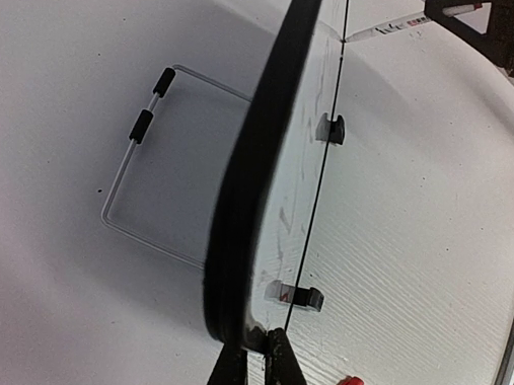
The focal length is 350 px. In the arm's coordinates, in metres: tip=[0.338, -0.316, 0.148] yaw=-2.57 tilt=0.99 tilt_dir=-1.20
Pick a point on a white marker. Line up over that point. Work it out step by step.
White marker: at (409, 21)
Where the gripper would land: (199, 340)
Offset right in the image ≈ 0.139 m
Offset up in the image ≈ 0.233 m
Image right, in the arm's axes = (cos(yaw), sin(yaw)) = (cos(-2.57), sin(-2.57)) = (-0.841, -0.541)
Image up, in the arm's axes = (-sin(yaw), cos(yaw)) = (0.541, -0.841)
Move = offset right × image right + offset up × image up = 0.139 × (-0.841, -0.541) + 0.233 × (0.541, -0.841) = (0.009, -0.271) m
New position = tip + move = (0.338, -0.316) + (0.009, -0.271) = (0.347, -0.587) m
Distance to move = √(0.009² + (-0.271)²) = 0.271 m
Lined up to begin with (within 0.02 m)? 0.271 ≥ 0.02, so no
